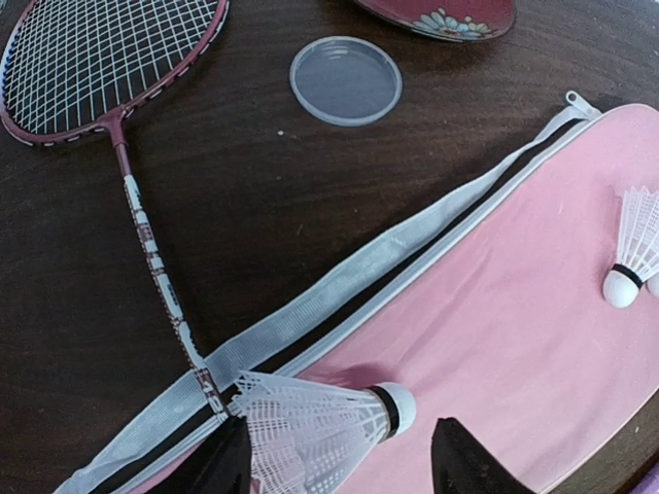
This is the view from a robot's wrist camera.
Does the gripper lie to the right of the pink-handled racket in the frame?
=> yep
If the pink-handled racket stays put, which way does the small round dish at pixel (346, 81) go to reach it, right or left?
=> left
